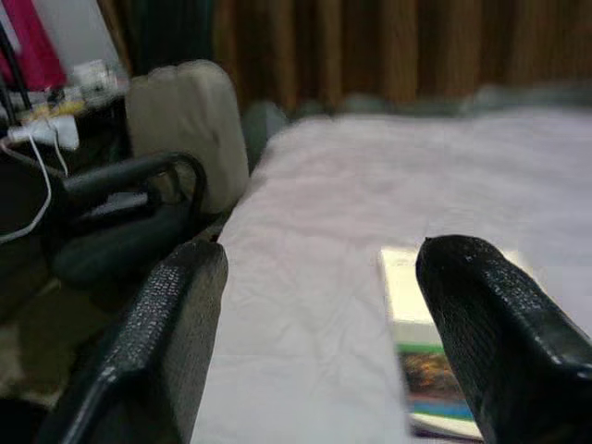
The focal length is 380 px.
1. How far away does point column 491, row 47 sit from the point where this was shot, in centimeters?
96.2
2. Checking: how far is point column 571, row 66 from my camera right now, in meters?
0.934
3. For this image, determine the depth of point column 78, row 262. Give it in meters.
0.787
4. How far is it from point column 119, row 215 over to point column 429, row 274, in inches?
36.9
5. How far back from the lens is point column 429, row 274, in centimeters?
9.5
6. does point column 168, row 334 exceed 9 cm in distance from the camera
No
